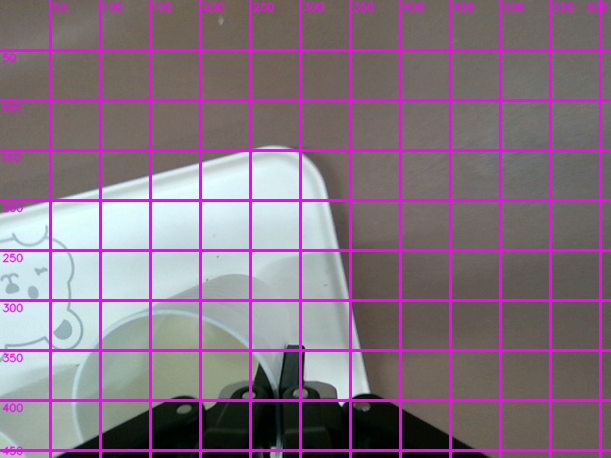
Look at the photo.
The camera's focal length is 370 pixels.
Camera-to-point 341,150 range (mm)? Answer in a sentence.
The depth is 234 mm.
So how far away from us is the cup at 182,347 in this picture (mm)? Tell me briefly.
Close to 185 mm.
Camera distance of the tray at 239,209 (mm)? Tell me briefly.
Somewhere near 240 mm.
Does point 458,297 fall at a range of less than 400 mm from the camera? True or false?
True
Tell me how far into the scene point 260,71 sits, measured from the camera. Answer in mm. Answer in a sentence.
That's 237 mm.
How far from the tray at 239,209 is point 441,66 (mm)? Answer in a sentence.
It comes to 154 mm.
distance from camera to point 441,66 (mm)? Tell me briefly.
Somewhere near 223 mm.
